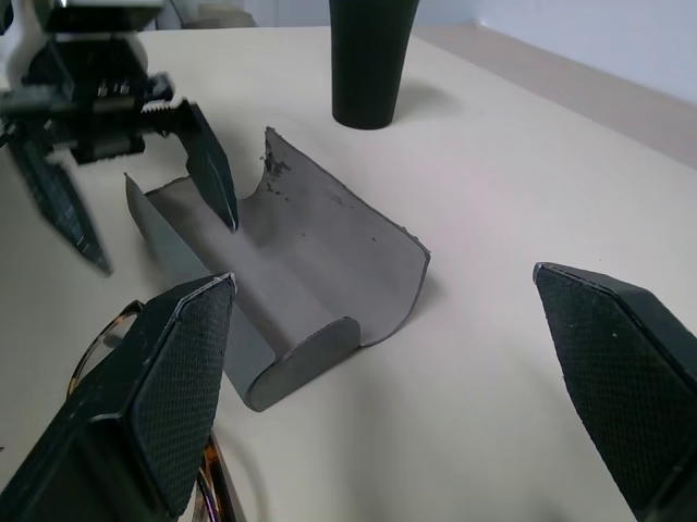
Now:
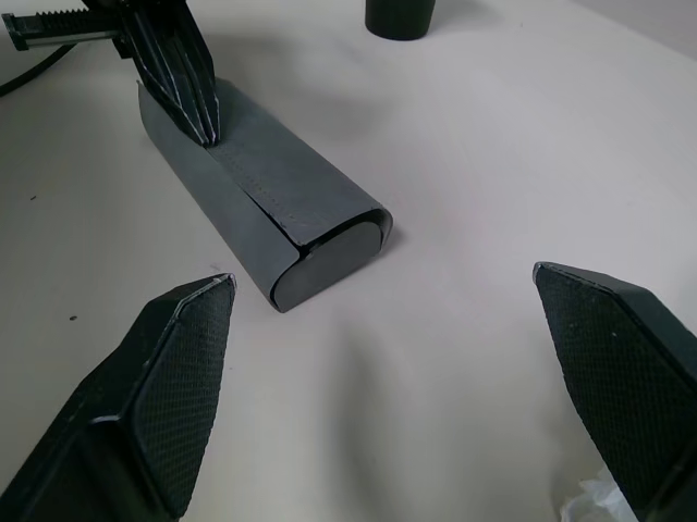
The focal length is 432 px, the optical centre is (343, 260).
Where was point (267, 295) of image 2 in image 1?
[243, 396]
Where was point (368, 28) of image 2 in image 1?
[336, 119]
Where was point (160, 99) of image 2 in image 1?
moved
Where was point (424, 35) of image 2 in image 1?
[390, 123]
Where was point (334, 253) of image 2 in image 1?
[311, 350]
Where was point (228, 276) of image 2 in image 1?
on the gripper
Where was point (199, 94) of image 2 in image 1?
moved
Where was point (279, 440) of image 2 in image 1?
out of view
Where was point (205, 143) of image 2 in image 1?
moved
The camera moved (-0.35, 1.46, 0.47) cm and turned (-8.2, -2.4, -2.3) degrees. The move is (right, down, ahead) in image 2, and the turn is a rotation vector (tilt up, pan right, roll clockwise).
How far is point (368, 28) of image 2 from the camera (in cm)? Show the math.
Same point in image 1: (336, 119)
Lens distortion: small
With the camera's turn undone = (336, 119) rotated by (8.2, 2.4, 2.3) degrees = (362, 47)
Shift in y = 47 - 28 = 19 px
Pixels from centre = 47 - 260 = -213 px
Depth = (focal length × move down - pixels from centre × move ahead) / shift = (432 × 1.46 - (-213) × 0.47) / 19 = (630.72 - (-100.11)) / 19 = 730.83 / 19 = 38.5 cm
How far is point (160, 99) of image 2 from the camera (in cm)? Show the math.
Same point in image 1: it moved, so can't triangulate
Estimated depth ≈ 20.9 cm
